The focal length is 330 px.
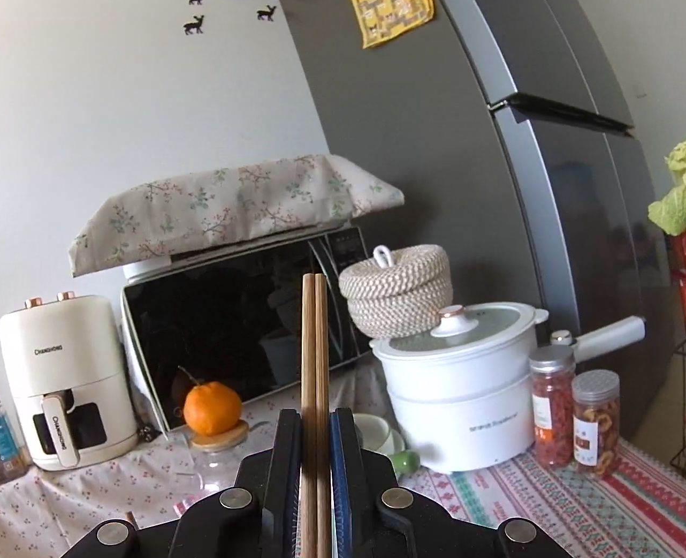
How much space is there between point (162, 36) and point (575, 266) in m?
1.222

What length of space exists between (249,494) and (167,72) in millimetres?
1171

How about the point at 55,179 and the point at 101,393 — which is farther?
the point at 55,179

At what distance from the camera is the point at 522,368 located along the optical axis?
0.442 m

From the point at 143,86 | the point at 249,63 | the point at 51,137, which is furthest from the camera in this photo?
the point at 249,63

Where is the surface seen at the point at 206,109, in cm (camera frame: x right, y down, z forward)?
(-37.0, -47.9, 98.1)

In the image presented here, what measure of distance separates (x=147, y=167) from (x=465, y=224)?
2.518ft

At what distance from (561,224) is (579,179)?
172mm

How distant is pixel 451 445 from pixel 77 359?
600mm

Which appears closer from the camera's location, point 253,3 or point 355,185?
point 355,185

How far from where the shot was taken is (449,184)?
31.21 inches

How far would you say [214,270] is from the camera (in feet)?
2.050

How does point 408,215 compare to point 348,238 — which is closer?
point 348,238

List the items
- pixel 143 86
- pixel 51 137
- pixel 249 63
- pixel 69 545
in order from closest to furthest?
pixel 69 545 < pixel 51 137 < pixel 143 86 < pixel 249 63

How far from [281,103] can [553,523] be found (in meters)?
1.174

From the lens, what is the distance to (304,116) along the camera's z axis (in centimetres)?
112.1

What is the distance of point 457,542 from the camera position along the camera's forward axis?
0.059m

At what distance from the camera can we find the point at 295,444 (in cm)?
9.7

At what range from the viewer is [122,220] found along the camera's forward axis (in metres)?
0.528

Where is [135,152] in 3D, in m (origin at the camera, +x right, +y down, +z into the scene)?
(-0.520, -0.334, 0.872)

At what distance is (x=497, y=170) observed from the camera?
0.684 m

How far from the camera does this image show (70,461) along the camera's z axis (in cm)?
46.0

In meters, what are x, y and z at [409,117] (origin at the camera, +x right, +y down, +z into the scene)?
(0.153, -0.365, 0.829)
